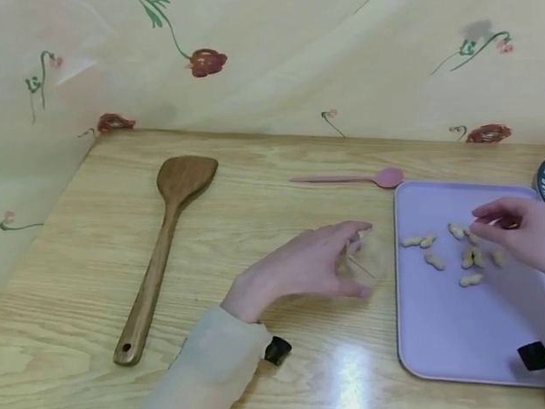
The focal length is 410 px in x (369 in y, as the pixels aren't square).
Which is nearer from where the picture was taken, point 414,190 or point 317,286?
point 317,286

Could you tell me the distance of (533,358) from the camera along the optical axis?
38.8 centimetres

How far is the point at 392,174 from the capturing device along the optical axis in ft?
2.041

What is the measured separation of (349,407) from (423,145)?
1.464ft

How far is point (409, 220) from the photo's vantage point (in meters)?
0.563

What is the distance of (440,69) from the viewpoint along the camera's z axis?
20.81 inches

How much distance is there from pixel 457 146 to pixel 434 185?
0.359 ft

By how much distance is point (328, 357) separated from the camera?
18.85 inches

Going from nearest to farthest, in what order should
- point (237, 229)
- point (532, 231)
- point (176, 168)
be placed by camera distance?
point (532, 231) → point (237, 229) → point (176, 168)

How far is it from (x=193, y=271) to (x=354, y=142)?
1.119ft

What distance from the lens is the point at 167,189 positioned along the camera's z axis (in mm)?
642

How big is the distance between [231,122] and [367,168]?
25.0cm

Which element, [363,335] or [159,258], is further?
[159,258]

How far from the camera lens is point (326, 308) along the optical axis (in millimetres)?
521

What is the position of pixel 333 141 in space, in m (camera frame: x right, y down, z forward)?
(0.104, -0.120, 0.695)

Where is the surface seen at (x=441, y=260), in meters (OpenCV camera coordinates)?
(0.223, 0.083, 0.524)

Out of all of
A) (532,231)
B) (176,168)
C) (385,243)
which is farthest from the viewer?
(176,168)

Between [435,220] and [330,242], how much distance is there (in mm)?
194

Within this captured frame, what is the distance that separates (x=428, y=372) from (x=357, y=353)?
0.082 meters

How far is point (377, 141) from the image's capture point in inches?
26.78

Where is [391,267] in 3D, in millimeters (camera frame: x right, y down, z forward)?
(159, 93, 537)

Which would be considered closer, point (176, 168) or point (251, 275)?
point (251, 275)

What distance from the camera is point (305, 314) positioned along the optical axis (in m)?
0.519
